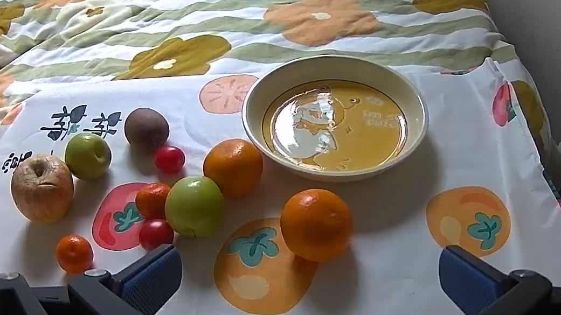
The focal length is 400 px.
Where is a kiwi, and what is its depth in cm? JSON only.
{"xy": [147, 130], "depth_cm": 41.4}
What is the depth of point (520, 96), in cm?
72.3
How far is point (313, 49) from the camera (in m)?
0.891
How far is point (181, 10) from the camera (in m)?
1.067
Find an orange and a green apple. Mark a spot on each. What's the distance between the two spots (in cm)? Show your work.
Orange: at (315, 217), depth ≈ 31.4 cm
Green apple: at (195, 200), depth ≈ 33.3 cm
Offset in the image plane ≈ 10.2 cm
Depth offset = 33.3 - 31.4 = 1.9 cm
Distance = √(offset in the image plane² + depth offset²) = √(10.2² + 1.9²) = 10.4 cm
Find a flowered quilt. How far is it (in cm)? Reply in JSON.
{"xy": [0, 44], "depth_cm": 94.6}
